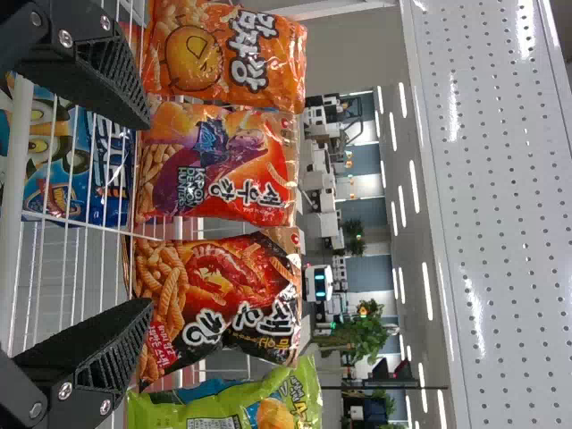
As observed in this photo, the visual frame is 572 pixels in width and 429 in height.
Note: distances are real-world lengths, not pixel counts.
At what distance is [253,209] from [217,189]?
0.050m

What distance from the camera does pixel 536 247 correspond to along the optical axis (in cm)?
41.0

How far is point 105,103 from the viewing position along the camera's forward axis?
141 mm

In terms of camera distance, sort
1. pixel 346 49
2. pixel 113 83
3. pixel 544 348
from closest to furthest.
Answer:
pixel 113 83
pixel 544 348
pixel 346 49

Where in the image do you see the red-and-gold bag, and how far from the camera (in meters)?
[220, 164], 0.417 meters

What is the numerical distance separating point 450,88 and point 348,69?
1832 mm

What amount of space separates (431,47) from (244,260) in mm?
380

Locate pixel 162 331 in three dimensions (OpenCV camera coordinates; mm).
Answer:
(-136, 126, 372)

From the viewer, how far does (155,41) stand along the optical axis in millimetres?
447

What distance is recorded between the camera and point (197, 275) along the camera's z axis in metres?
0.391

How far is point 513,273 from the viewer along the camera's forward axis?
1.342ft

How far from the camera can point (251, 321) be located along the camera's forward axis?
15.68 inches

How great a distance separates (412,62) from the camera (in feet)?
1.579

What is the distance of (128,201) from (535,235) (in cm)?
50.8

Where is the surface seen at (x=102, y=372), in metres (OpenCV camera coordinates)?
(-0.058, 0.049, 0.107)

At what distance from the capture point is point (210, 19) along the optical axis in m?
0.461

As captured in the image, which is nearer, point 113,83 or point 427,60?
point 113,83

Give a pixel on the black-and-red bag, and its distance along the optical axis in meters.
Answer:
(220, 290), 0.387 meters

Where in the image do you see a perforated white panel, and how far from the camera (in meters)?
(492, 197), 0.431 meters

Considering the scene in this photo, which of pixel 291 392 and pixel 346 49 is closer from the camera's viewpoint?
pixel 291 392
